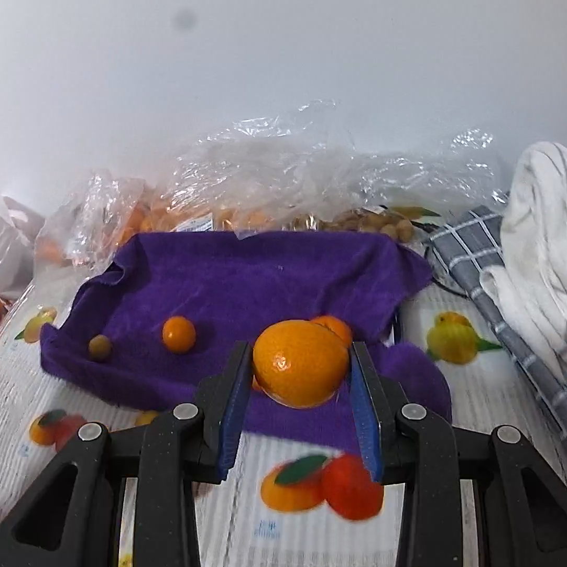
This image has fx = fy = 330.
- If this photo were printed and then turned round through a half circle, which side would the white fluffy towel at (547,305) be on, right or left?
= left
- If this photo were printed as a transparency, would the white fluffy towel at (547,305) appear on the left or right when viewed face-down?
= left
